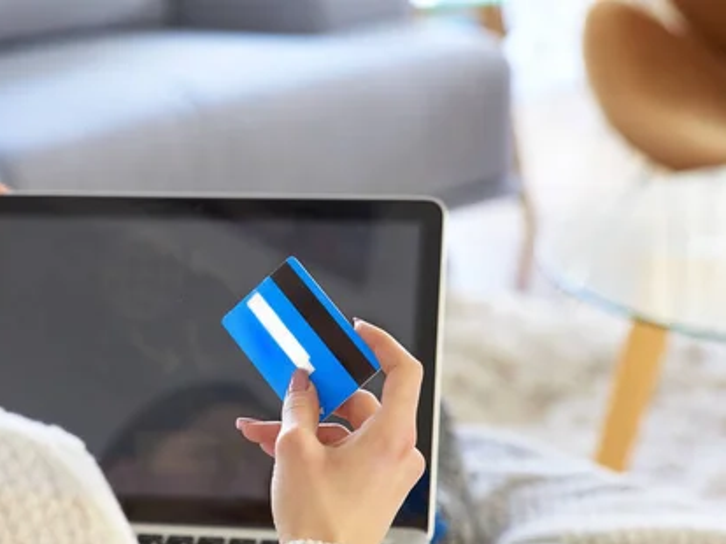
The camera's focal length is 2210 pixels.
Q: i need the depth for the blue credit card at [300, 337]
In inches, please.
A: About 51.1 in from the camera.
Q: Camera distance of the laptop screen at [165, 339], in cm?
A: Estimated at 157.9 cm.
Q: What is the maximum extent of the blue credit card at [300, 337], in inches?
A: I make the blue credit card at [300, 337] about 3.3 in.
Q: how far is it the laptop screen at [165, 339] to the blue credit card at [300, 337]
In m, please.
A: It comes to 0.294 m.
